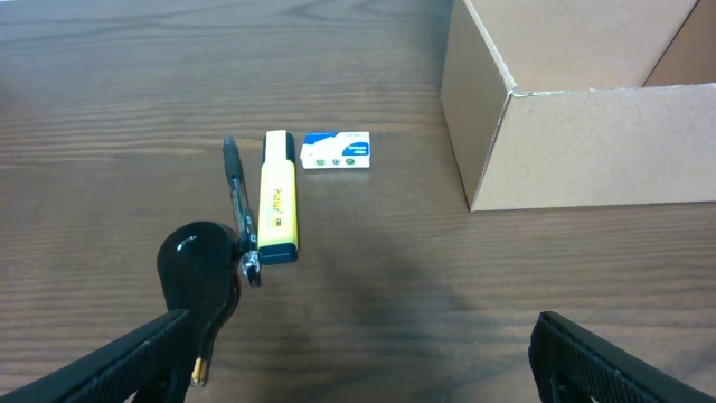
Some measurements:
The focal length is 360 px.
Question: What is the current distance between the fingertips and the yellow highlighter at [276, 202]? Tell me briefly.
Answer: The separation between the fingertips and the yellow highlighter at [276, 202] measures 167 millimeters.

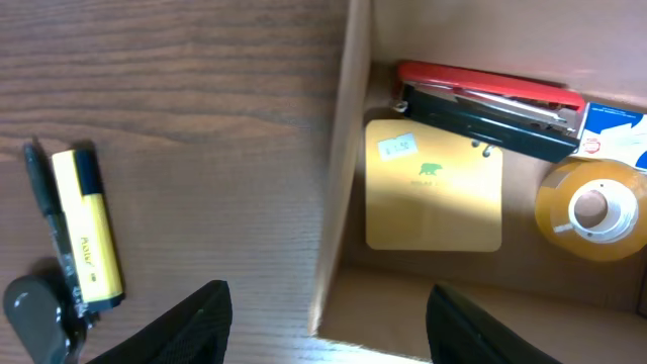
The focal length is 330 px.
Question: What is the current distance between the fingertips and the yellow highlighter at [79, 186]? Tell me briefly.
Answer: The separation between the fingertips and the yellow highlighter at [79, 186] measures 215 millimeters.

